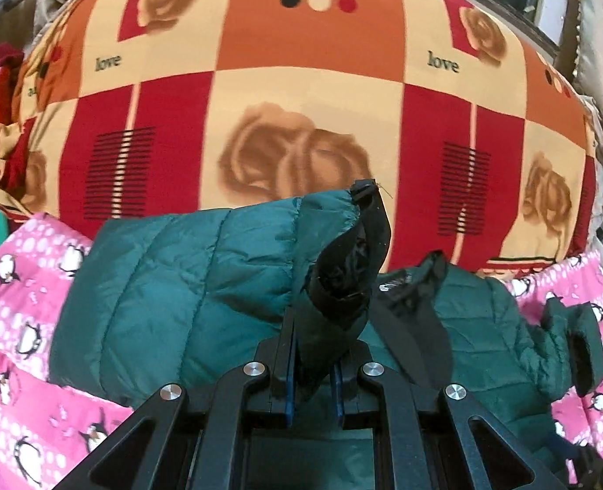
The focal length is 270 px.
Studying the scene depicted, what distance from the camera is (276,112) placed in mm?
314

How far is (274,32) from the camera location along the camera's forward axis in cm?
27.8

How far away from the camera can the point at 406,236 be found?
1.188 feet

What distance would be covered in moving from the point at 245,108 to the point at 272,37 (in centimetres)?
10.9

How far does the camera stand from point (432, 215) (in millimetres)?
359

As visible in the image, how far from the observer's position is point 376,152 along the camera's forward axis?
33.4 cm

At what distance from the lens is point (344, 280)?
0.225 feet

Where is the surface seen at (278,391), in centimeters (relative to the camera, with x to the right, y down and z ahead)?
(-0.7, 4.3, 7.1)

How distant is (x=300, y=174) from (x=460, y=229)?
0.257 meters

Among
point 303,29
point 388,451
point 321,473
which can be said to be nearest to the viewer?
point 388,451

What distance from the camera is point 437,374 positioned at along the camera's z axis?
23.3 centimetres

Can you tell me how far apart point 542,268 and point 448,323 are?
0.314 m

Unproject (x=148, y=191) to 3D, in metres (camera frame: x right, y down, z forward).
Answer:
(-0.210, -0.074, 0.326)

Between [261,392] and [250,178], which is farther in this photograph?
[250,178]

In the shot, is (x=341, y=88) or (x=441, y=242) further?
(x=441, y=242)

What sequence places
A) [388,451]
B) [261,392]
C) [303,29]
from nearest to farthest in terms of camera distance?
[388,451], [261,392], [303,29]

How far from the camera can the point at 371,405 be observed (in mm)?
66

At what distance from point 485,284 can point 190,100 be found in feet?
1.631

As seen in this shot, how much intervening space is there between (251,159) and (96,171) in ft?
0.804

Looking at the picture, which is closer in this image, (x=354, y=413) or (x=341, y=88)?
(x=354, y=413)

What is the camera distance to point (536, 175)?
36.8 cm

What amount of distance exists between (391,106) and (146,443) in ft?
1.296

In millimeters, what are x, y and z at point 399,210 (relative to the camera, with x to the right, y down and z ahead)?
(135, -48, 354)
